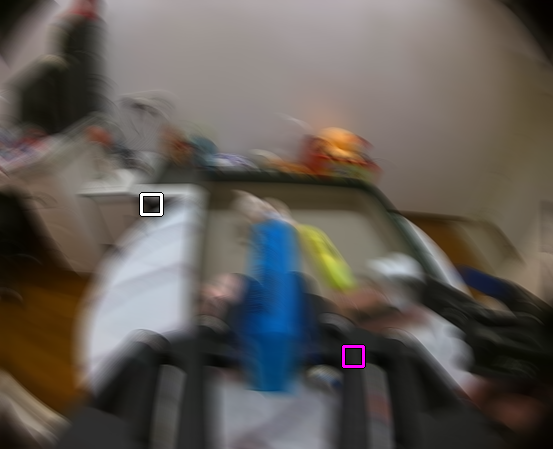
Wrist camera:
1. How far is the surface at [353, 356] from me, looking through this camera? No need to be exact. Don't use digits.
six centimetres
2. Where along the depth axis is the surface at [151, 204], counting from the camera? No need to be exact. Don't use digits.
eighty-four centimetres
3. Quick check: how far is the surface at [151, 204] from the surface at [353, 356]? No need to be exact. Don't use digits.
ninety-eight centimetres
